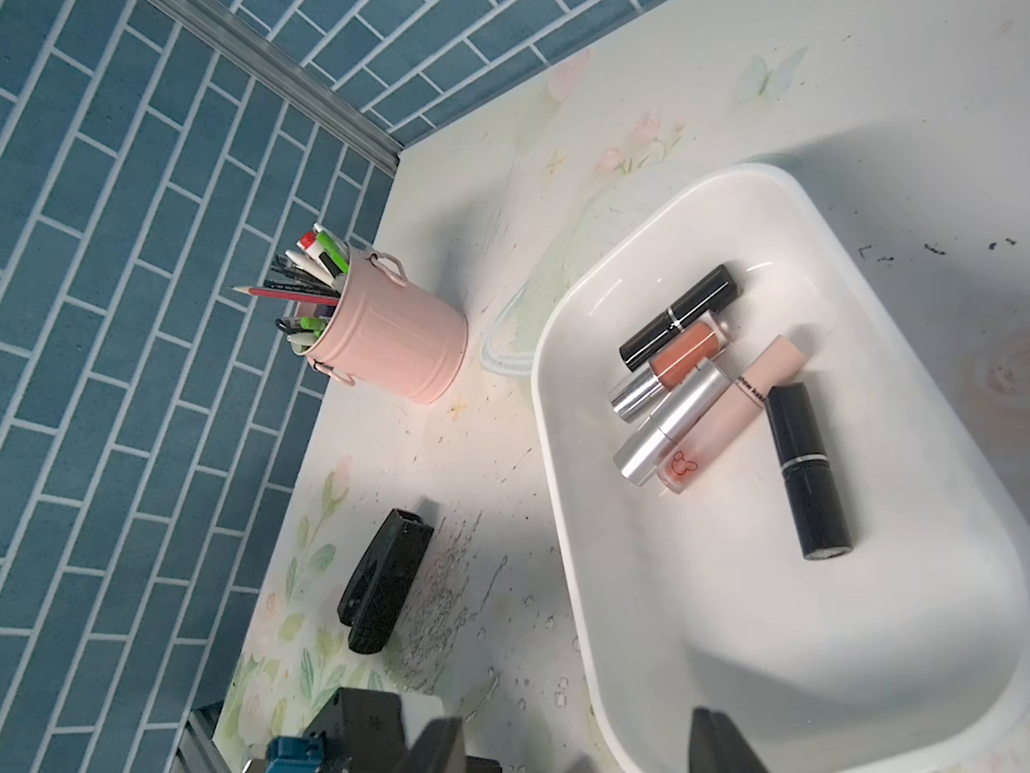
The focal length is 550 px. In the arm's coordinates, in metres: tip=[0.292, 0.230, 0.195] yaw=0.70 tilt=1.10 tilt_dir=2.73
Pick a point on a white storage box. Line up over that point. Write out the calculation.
White storage box: pixel (833, 636)
Where the gripper would land: (872, 729)
Offset right in the picture ≈ -0.008 m
Offset up in the picture ≈ 0.033 m
Picture right, in the arm's axes = (cos(yaw), sin(yaw)) = (cos(0.70), sin(0.70)) = (0.765, 0.644)
Picture up, in the arm's axes = (-sin(yaw), cos(yaw)) = (-0.644, 0.765)
Move = offset right × picture right + offset up × picture up = -0.008 × (0.765, 0.644) + 0.033 × (-0.644, 0.765) = (-0.027, 0.020) m
Goal = tip + move = (0.292, 0.230) + (-0.027, 0.020) = (0.265, 0.250) m
Distance to move = √((-0.027)² + 0.020²) = 0.034 m
Lined up before moving (within 0.02 m)? 0.034 ≥ 0.02, so no
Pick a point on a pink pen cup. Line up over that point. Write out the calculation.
Pink pen cup: pixel (397, 345)
Where the gripper would land: (872, 729)
Offset right in the picture ≈ -0.290 m
Offset up in the picture ≈ 0.259 m
Picture right, in the arm's axes = (cos(yaw), sin(yaw)) = (cos(0.70), sin(0.70)) = (0.765, 0.644)
Picture up, in the arm's axes = (-sin(yaw), cos(yaw)) = (-0.644, 0.765)
Move = offset right × picture right + offset up × picture up = -0.290 × (0.765, 0.644) + 0.259 × (-0.644, 0.765) = (-0.389, 0.011) m
Goal = tip + move = (0.292, 0.230) + (-0.389, 0.011) = (-0.097, 0.241) m
Distance to move = √((-0.389)² + 0.011²) = 0.389 m
Lined up before moving (within 0.02 m)? 0.389 ≥ 0.02, so no
